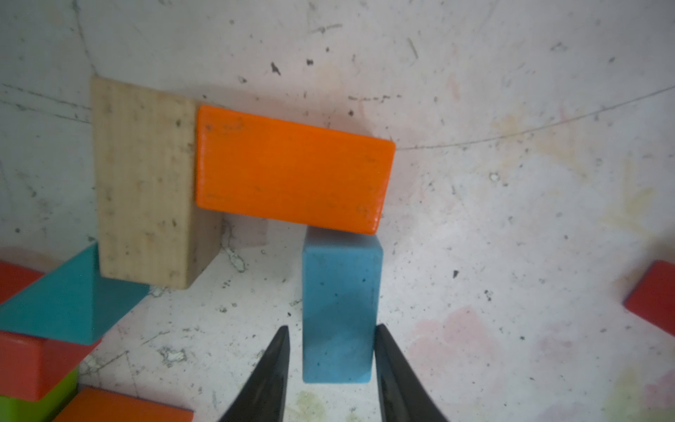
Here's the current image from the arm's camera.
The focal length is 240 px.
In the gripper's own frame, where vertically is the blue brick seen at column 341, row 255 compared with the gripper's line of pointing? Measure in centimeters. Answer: Up 3.7 centimetres
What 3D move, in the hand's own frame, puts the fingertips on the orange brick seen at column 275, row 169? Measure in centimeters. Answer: Left 1.8 centimetres, up 6.5 centimetres, forward 0.7 centimetres
